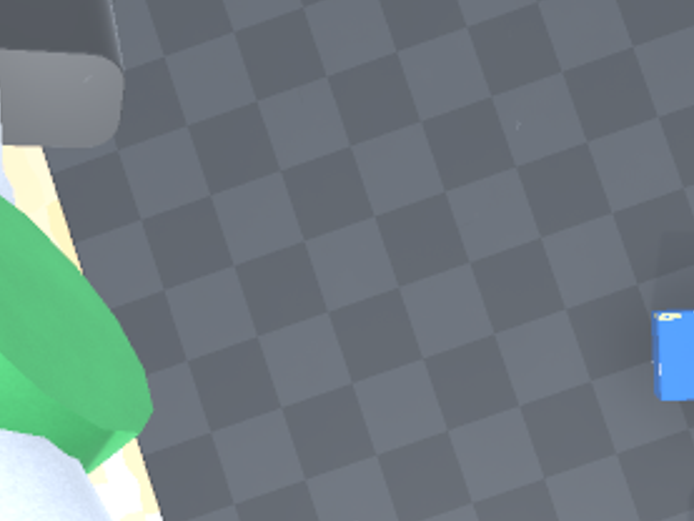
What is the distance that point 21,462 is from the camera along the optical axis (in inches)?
9.54

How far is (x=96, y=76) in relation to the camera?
37.8 cm

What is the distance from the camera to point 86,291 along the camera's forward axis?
1.018 feet

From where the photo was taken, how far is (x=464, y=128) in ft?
2.119

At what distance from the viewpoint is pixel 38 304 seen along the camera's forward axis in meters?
0.277
